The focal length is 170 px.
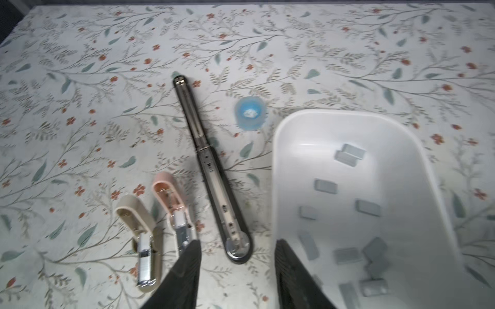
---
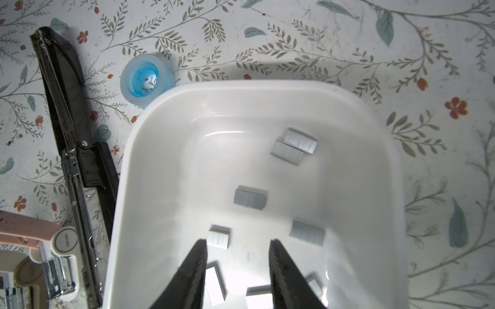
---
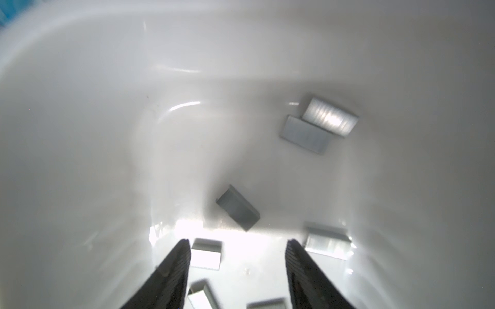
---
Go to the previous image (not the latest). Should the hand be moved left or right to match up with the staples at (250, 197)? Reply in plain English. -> Right.
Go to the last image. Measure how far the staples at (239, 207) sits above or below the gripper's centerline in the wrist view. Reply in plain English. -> Target offset 0.7 centimeters up.
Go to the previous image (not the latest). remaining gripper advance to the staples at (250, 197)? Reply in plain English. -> 6.2 centimeters along the approach axis.
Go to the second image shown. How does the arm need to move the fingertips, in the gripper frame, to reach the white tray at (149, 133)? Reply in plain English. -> It needs 6.3 centimeters left, 4.0 centimeters up and 5.8 centimeters forward.
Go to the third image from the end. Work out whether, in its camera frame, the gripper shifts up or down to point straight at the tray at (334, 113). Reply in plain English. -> Up from the camera's view.
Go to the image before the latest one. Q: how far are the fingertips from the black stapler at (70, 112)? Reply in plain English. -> My estimate: 20.8 centimeters.
